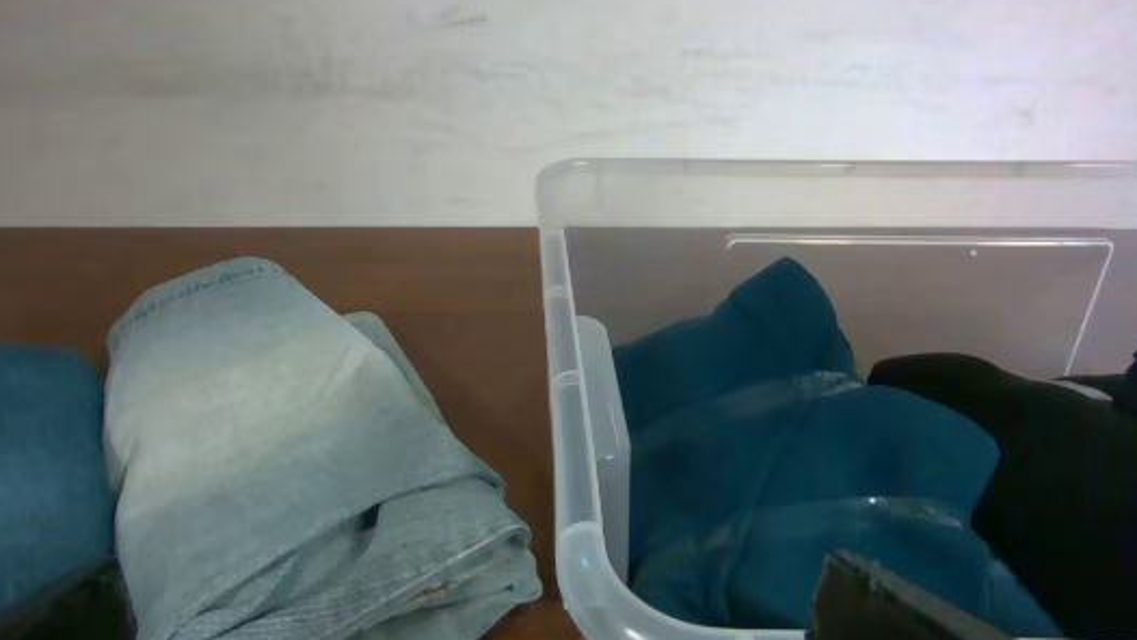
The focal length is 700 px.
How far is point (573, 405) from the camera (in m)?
0.193
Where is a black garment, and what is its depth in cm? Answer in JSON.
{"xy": [1073, 502], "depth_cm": 24.0}
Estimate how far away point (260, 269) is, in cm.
40.3
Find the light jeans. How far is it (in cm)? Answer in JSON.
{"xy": [325, 537], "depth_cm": 26.0}
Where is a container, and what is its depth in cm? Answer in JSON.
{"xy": [991, 262], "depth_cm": 35.6}
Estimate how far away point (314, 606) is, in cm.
24.7
